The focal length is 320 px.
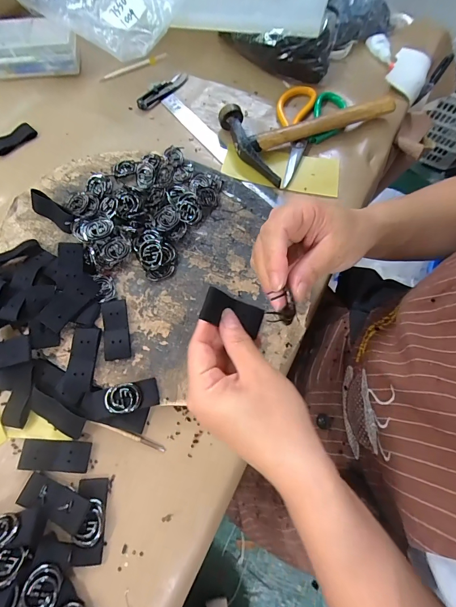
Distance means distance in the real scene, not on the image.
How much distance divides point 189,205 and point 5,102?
13.68 inches

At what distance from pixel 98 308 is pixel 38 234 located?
0.128 m

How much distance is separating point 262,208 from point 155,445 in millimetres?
287

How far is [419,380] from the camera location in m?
0.227

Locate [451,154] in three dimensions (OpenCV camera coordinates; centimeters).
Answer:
(94.5, -63.4, 135.5)

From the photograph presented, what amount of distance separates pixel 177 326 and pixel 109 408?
0.099 metres

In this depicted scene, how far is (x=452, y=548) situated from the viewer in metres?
0.189

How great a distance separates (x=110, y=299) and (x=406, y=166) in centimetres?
52.7

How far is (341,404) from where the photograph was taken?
1.087ft

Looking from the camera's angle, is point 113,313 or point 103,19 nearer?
point 113,313

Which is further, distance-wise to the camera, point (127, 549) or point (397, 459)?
point (127, 549)

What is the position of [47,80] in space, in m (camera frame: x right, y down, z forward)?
(-0.287, -0.354, 0.481)

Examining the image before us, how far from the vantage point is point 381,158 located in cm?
45.1

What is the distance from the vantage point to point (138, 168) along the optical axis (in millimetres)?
392

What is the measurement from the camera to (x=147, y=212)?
36.8cm

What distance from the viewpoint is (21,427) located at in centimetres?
29.9

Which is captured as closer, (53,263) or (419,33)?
(53,263)

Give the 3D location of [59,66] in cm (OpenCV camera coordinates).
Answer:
(-26.3, -37.0, 47.2)

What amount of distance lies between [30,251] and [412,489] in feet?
1.310

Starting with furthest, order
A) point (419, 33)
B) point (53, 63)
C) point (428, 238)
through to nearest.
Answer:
point (419, 33), point (53, 63), point (428, 238)

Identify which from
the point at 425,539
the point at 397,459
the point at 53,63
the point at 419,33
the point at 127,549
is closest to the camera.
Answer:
the point at 425,539

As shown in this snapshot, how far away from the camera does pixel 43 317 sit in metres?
0.306

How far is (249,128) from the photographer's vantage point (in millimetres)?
480
